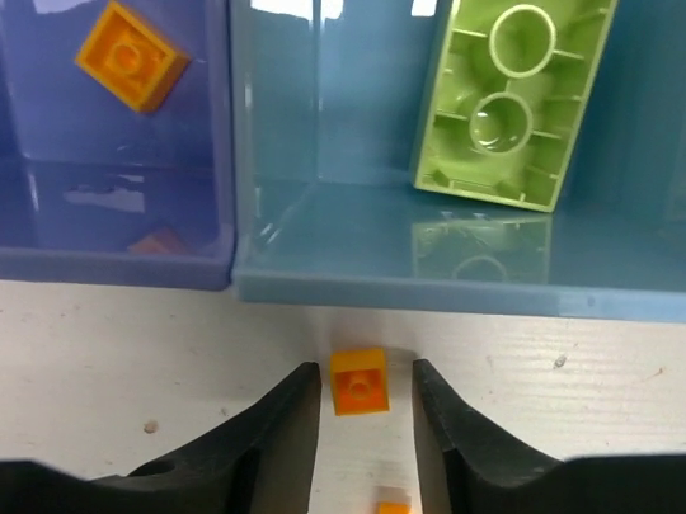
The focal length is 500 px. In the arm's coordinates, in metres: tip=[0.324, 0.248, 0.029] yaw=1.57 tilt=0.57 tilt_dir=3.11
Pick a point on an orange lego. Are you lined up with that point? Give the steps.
Orange lego: at (122, 53)
Spot straight below the gripper: (366, 373)
Gap right in the image: about -0.051 m
Gap up in the image: about 0.084 m
Image right, in the arm's axes = (cos(yaw), sin(yaw)) = (cos(1.57), sin(1.57)) = (0.001, 1.000)
Image up, in the arm's axes = (-sin(yaw), cos(yaw)) = (-1.000, 0.001)
Move = gap right * image right + gap up * image up = -0.051 * (0.001, 1.000) + 0.084 * (-1.000, 0.001) = (-0.084, -0.051) m
Target = tip + move = (0.324, 0.248) + (-0.084, -0.051) = (0.240, 0.197) m
Length of the move = sqrt((-0.084)^2 + (-0.051)^2) = 0.098 m
Lined up (within 0.02 m)? 0.098 >= 0.02, so no
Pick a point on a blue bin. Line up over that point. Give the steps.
Blue bin: at (667, 227)
Spot straight below the gripper: (366, 373)
Gap right in the image: about 0.056 m
Gap up in the image: about 0.049 m
Image right, in the arm's axes = (cos(yaw), sin(yaw)) = (cos(1.57), sin(1.57)) = (0.001, 1.000)
Image up, in the arm's axes = (-sin(yaw), cos(yaw)) = (-1.000, 0.001)
Move = gap right * image right + gap up * image up = 0.056 * (0.001, 1.000) + 0.049 * (-1.000, 0.001) = (-0.049, 0.056) m
Target = tip + move = (0.324, 0.248) + (-0.049, 0.056) = (0.275, 0.304) m
Length of the move = sqrt((-0.049)^2 + 0.056^2) = 0.074 m
Lined up already (within 0.02 m)? 0.074 >= 0.02, so no
